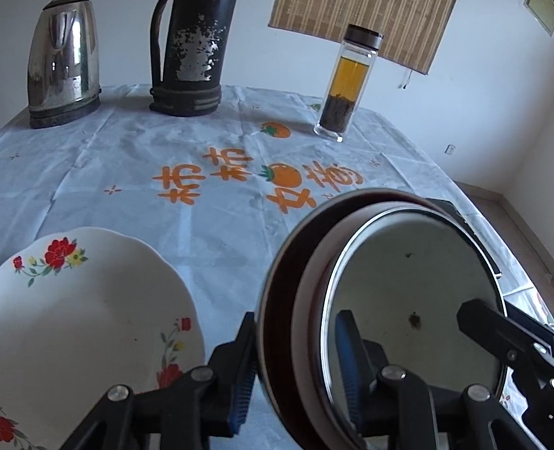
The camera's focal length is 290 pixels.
1. How far back from the lens is the flowered plate at pixel 75,339? Tell me briefly.
Somewhere near 0.149 metres.
2. So how far away from us is the table at pixel 131,171 in this picture? Answer in a sentence.
That's 0.319 metres.
3. Am I right that point 460,261 is closer to the camera than point 149,116, or not? True or false?
True
4. Give the depth of point 94,302 relative to the camera. Answer in a sentence.
I'd estimate 0.170 metres.
5. Determine whether point 498,343 is positioned farther from the camera than point 334,106. True or false?
False
